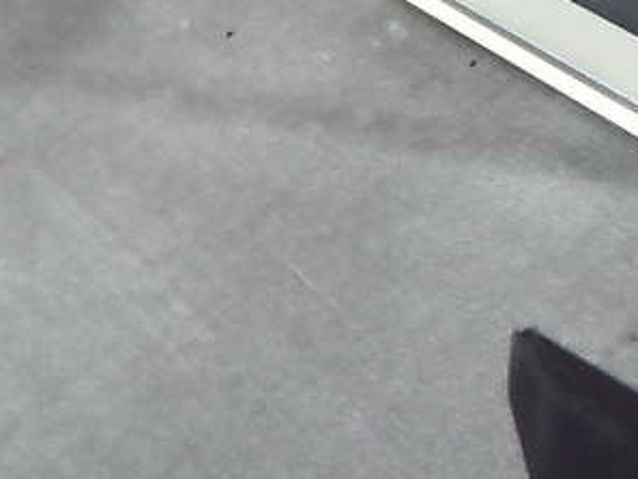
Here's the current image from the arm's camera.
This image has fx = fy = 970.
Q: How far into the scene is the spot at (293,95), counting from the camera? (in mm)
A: 380 mm.
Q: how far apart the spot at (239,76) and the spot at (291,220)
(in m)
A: 0.069 m.
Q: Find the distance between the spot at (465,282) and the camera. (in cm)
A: 34.1 cm.
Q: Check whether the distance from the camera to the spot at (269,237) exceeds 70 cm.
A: No.
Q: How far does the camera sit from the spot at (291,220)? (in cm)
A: 35.7 cm.
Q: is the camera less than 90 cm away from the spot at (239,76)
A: Yes.
